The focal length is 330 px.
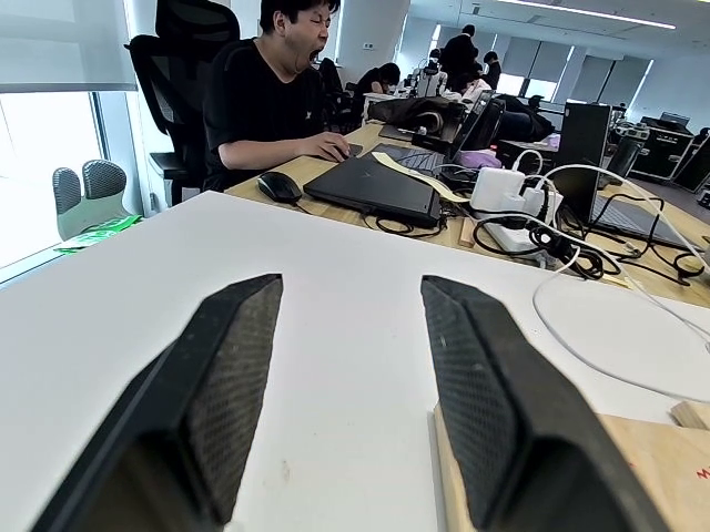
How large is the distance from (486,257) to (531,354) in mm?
499

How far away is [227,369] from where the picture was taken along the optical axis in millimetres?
65

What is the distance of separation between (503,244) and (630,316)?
0.20 metres

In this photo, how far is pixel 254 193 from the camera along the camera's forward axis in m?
0.64

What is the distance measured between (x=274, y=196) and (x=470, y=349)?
0.59m

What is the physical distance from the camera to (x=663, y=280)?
1.873 feet

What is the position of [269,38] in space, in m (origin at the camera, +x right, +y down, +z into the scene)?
(-0.243, -0.690, 0.986)

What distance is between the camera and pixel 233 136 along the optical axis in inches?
39.46

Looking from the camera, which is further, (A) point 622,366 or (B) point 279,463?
(A) point 622,366

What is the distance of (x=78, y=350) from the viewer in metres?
0.27

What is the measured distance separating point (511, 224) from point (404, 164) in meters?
0.51

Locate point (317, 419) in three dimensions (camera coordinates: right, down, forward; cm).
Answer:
(-2.5, 10.5, 24.4)

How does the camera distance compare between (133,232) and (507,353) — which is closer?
(507,353)

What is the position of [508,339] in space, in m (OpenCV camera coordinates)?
(0.030, 0.012, 0.064)

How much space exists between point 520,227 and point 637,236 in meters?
0.37

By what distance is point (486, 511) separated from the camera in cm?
6.1

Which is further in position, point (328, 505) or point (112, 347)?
point (112, 347)

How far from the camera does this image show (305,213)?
23.42 inches

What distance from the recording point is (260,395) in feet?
0.27

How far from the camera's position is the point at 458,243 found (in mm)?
581

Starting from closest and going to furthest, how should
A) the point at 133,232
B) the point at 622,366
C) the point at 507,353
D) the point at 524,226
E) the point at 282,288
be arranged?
1. the point at 507,353
2. the point at 282,288
3. the point at 622,366
4. the point at 133,232
5. the point at 524,226

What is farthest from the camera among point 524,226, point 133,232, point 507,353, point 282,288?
point 524,226
